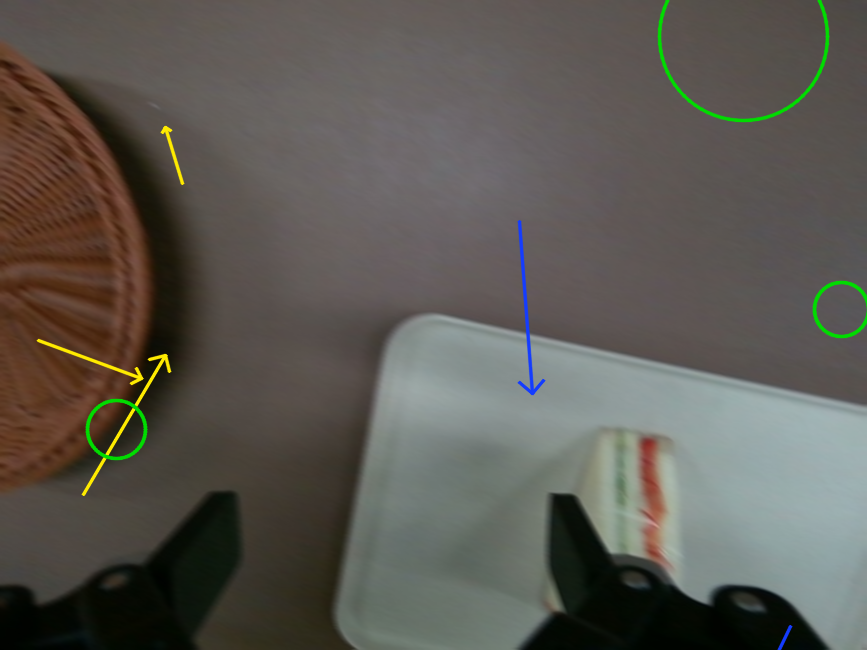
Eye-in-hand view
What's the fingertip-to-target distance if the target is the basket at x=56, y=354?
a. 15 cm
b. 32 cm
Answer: b. 32 cm
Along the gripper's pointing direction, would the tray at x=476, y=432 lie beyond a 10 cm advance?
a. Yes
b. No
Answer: a. Yes
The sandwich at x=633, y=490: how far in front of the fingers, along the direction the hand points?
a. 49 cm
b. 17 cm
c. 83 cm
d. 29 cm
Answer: b. 17 cm
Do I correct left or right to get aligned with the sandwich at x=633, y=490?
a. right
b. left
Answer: a. right
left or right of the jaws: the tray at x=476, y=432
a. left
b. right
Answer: b. right
